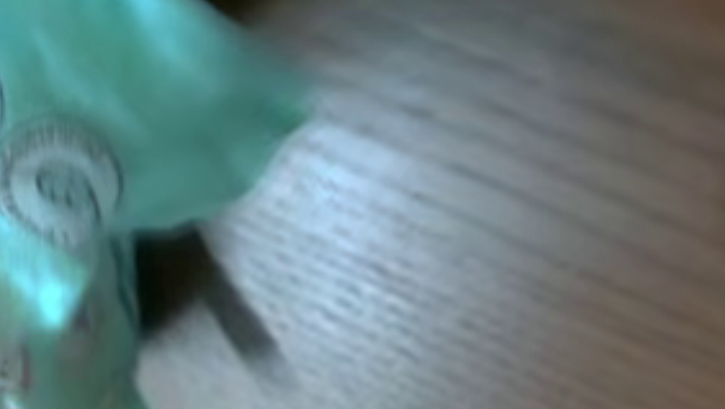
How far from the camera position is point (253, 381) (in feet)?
0.490

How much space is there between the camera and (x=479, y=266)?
12.2 cm

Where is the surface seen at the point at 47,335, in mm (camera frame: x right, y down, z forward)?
(-36, 15, 91)

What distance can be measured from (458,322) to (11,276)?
0.223 feet

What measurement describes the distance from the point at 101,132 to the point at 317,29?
0.037 m

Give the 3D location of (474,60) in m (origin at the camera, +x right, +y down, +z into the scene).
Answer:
(0.013, -0.018, 0.106)

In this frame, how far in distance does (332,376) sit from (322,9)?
6.5cm

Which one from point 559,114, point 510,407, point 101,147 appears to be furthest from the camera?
point 510,407

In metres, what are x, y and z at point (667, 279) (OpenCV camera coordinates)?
(0.039, 0.010, 0.114)

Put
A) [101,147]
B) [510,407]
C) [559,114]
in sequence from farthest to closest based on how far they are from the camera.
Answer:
[510,407]
[559,114]
[101,147]

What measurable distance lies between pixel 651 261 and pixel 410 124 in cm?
3.6

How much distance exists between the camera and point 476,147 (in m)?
0.112

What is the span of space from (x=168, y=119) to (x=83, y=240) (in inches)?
0.62

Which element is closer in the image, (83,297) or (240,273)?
(83,297)

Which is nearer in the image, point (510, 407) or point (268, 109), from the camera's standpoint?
point (268, 109)

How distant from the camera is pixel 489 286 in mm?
123

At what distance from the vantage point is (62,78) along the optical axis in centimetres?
8.1

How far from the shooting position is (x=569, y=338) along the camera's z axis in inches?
4.87

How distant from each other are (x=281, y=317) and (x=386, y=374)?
2.0 cm

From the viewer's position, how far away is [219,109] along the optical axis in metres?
0.087

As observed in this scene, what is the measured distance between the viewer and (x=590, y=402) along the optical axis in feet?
0.423

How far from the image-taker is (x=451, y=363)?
0.438 ft
